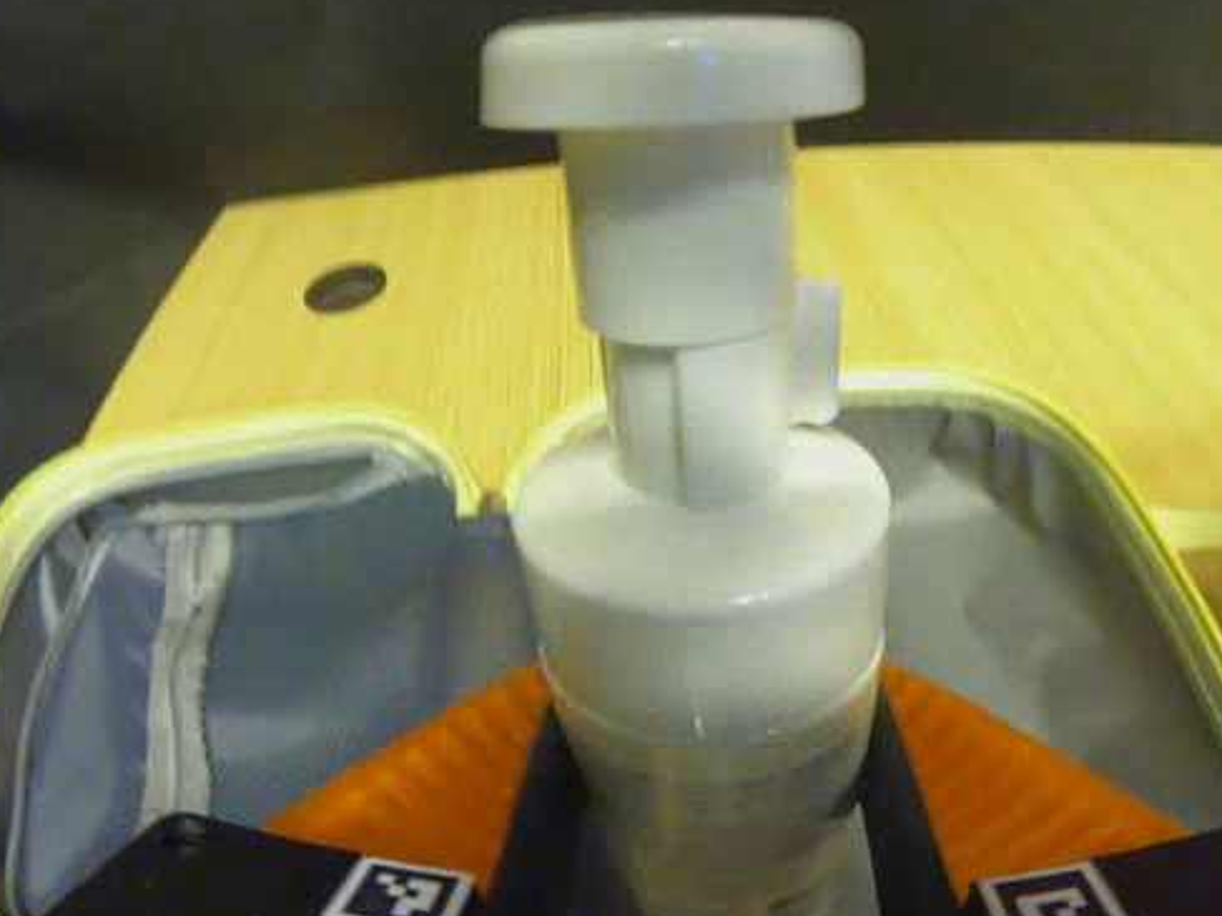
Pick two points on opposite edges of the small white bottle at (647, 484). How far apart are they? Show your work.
Physical span ≈ 4.5 cm
Edges: (520, 493), (878, 469)
Span in the image = sqrt((878 - 520)^2 + (493 - 469)^2) = 359 px
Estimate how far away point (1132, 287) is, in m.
0.495
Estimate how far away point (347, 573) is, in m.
0.275
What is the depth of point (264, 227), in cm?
56.4
